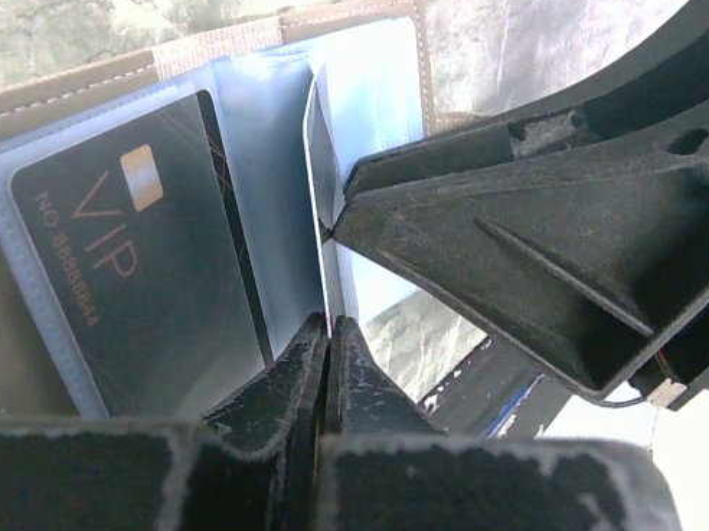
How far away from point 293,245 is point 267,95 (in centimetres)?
4.0

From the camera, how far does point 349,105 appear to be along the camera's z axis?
0.165 meters

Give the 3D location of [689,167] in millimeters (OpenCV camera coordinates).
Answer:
(69, -20, 115)

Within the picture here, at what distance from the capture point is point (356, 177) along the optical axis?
16.6cm

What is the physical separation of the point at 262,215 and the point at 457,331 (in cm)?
14.1

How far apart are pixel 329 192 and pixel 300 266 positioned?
0.022 metres

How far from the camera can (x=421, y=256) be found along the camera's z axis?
0.140 metres

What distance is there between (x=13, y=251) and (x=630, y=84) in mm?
150

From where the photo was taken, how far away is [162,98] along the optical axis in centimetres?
12.2

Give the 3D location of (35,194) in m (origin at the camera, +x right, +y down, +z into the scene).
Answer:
(-0.060, -0.013, 0.105)

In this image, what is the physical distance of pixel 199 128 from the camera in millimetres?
130

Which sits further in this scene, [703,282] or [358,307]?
[358,307]

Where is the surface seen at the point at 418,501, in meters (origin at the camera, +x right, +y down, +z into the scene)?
(0.004, 0.013, 0.031)

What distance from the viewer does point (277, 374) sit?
4.16 inches

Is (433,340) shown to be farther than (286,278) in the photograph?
Yes

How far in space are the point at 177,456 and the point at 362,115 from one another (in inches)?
5.78

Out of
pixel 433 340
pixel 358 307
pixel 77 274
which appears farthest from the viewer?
pixel 433 340

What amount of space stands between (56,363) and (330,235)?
71 mm

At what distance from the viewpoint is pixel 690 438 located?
904 millimetres

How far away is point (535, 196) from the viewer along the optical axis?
5.02 inches

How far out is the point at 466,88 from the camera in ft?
0.717

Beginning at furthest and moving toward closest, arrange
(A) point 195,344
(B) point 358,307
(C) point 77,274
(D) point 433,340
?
(D) point 433,340 → (B) point 358,307 → (A) point 195,344 → (C) point 77,274
